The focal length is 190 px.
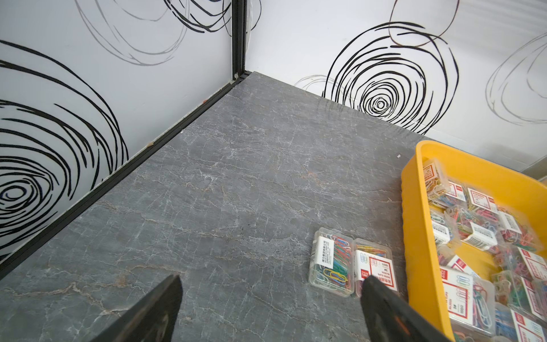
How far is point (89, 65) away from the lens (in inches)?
10.54

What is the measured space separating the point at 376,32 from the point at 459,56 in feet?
0.608

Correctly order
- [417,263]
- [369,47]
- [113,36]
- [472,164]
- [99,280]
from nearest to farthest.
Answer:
[99,280]
[417,263]
[113,36]
[472,164]
[369,47]

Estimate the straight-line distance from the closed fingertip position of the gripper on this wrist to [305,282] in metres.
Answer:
0.174

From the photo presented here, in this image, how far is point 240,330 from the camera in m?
0.205

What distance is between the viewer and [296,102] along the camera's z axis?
50.9 cm

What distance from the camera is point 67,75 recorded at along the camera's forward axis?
0.250 metres

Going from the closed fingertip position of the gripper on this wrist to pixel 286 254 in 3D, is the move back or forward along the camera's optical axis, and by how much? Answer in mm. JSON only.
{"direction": "forward", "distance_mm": 166}

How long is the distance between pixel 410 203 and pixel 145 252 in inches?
14.90

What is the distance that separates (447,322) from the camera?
0.173 m

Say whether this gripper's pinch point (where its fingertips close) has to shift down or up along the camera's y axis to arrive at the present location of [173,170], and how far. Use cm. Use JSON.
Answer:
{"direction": "up", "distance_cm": 5.5}

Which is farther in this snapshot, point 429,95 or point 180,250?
point 429,95

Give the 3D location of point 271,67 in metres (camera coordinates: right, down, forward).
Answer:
(-0.001, -0.307, 0.594)

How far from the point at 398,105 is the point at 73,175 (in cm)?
71.8

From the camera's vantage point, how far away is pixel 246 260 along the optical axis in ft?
0.815

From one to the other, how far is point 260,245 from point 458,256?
30.6cm

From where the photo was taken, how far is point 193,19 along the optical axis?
1.311 ft

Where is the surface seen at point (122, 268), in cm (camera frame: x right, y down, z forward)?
(-17.4, 10.4, 22.2)

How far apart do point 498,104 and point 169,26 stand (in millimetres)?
735

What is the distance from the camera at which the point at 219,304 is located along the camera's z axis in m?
0.215

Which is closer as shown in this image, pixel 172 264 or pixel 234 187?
pixel 172 264

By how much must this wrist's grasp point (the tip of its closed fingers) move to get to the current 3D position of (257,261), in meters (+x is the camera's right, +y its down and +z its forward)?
(-0.019, 0.058, 0.155)

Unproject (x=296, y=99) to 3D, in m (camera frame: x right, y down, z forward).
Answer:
(0.067, -0.188, 0.520)

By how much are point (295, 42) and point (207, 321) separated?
0.605 metres

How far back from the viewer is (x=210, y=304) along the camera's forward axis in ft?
0.705

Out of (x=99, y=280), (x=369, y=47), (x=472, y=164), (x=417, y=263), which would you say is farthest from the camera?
(x=369, y=47)

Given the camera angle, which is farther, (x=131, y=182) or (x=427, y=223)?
(x=131, y=182)
